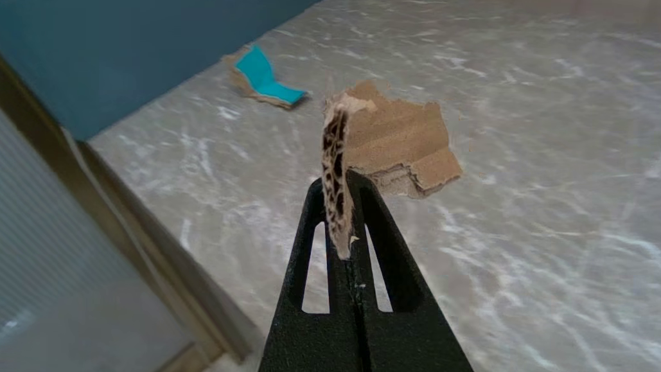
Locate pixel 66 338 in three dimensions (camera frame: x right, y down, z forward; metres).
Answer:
(-0.562, 0.325, 0.833)

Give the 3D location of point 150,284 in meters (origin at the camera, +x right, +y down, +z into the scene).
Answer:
(-0.421, 0.231, 0.935)

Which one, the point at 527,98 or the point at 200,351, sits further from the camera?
the point at 200,351

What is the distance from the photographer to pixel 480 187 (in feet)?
1.11

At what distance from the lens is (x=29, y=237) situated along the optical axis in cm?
71.7

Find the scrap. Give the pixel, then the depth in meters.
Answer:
(388, 139), 0.128 meters

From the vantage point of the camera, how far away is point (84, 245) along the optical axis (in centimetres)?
79.0

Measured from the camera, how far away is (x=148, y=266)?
0.90m

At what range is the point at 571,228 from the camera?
29.8 cm

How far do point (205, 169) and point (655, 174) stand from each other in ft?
1.24

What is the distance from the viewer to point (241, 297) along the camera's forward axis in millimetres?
299

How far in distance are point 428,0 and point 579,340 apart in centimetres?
50.8

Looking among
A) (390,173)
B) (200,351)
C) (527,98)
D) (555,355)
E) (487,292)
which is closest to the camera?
(390,173)

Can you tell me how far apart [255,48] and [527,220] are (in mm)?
347

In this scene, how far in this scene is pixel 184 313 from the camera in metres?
1.05

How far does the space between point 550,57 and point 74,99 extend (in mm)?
530

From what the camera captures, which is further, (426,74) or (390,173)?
(426,74)

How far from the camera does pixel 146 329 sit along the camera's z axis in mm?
980
